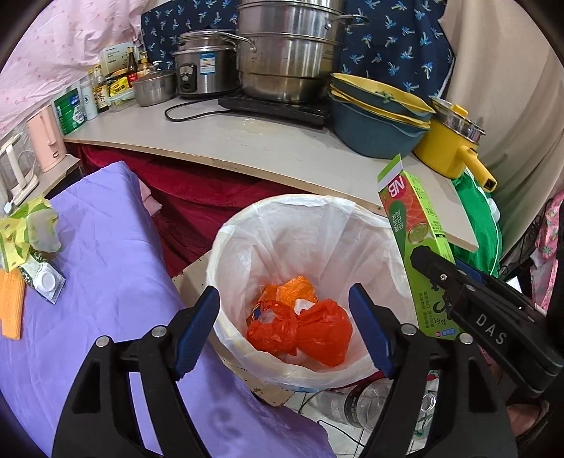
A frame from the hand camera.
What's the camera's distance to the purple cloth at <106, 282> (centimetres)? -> The purple cloth at <106, 282> has a depth from the camera of 20.6 centimetres.
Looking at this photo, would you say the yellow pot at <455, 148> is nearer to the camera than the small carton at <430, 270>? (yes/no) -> No
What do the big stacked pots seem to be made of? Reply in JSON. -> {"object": "stacked pots", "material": "metal"}
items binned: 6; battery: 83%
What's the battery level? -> 83%
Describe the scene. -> A black gripper holds a green and red carton beside a bin lined with a white plastic bag, which has some red and orange bags in it. A table with a purple cover is on the left. Behind them, a counter holds pots, basins and various kitchen items.
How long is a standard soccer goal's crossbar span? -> A full-size soccer goal is 7.32 metres wide between the posts.
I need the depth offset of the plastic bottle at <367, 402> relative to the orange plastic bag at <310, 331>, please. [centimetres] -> Along the optical axis, the plastic bottle at <367, 402> is offset behind the orange plastic bag at <310, 331> by 23.5 centimetres.
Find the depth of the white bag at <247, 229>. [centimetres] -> Seen from the camera, the white bag at <247, 229> lies at a depth of 28.5 centimetres.
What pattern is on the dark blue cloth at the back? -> It has a scattered pattern of light blue leaf-like or star-like shapes.
